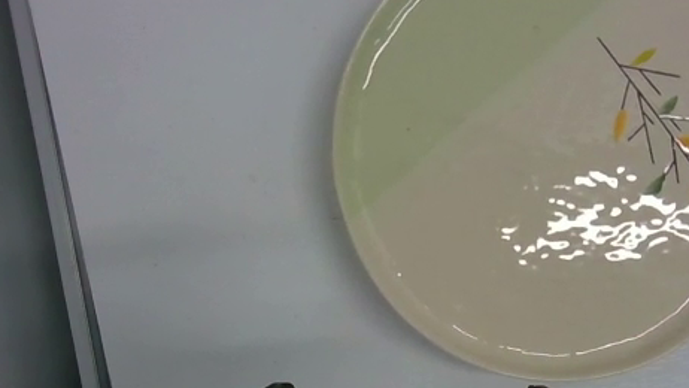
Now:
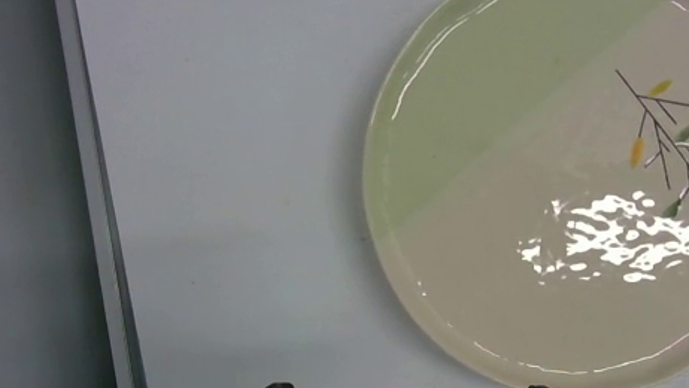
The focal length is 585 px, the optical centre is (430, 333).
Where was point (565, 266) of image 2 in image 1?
[547, 245]
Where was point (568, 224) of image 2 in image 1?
[549, 201]
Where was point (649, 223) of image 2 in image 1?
[633, 199]
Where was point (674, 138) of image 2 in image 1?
[659, 109]
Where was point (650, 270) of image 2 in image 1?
[634, 249]
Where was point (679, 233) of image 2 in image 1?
[663, 210]
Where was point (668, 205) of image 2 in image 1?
[652, 180]
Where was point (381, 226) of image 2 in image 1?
[353, 203]
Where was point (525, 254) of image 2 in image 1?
[505, 233]
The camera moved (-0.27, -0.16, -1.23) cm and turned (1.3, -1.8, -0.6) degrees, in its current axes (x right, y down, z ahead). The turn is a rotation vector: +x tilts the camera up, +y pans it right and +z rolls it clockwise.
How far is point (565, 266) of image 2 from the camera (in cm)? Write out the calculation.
Match in image 1: (547, 245)
Lens distortion: small
Corrected for the turn = (547, 245) rotated by (-1.3, 1.8, 0.6) degrees = (567, 259)
Parallax in y = 259 - 266 = -7 px, too small to triangulate
Depth by eye ≈ 28.5 cm
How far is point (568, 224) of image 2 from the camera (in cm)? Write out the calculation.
Match in image 1: (549, 201)
Lens distortion: small
Corrected for the turn = (549, 201) rotated by (-1.3, 1.8, 0.6) degrees = (569, 215)
Parallax in y = 215 - 224 = -9 px, too small to triangulate
Depth by eye ≈ 28.3 cm
